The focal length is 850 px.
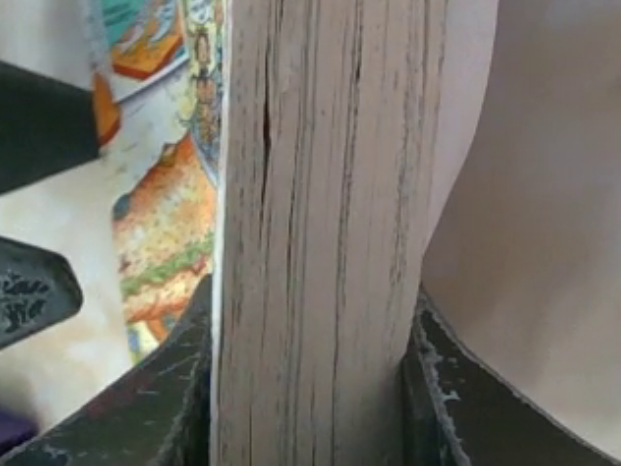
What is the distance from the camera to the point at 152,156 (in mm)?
179

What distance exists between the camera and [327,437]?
0.105m

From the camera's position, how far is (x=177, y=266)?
6.88 inches

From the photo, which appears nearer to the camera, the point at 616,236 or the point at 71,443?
the point at 71,443

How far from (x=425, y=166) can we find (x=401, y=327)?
0.068 feet

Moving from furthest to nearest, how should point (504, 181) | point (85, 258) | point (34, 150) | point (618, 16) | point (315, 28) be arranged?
1. point (85, 258)
2. point (34, 150)
3. point (504, 181)
4. point (618, 16)
5. point (315, 28)

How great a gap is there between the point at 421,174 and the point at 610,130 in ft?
0.202

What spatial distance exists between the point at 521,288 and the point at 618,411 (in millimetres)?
30

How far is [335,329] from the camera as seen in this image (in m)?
0.105

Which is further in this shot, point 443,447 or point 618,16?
point 618,16

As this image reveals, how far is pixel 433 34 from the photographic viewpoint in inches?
4.15

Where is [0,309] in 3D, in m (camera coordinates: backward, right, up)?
(-0.148, -0.053, -0.013)

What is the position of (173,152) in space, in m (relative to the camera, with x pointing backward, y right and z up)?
(-0.173, -0.027, 0.016)

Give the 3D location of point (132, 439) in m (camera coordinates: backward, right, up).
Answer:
(-0.081, -0.016, -0.019)

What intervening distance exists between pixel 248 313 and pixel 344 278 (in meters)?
0.013

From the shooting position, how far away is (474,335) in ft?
0.590

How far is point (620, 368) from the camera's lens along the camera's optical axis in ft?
0.529

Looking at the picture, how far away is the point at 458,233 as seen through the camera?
177 millimetres

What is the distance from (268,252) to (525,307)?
0.289ft

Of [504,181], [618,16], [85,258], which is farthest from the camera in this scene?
[85,258]

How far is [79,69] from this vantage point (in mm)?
243

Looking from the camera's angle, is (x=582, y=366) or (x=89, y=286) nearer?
(x=582, y=366)

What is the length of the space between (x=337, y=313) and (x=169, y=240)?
0.261 feet
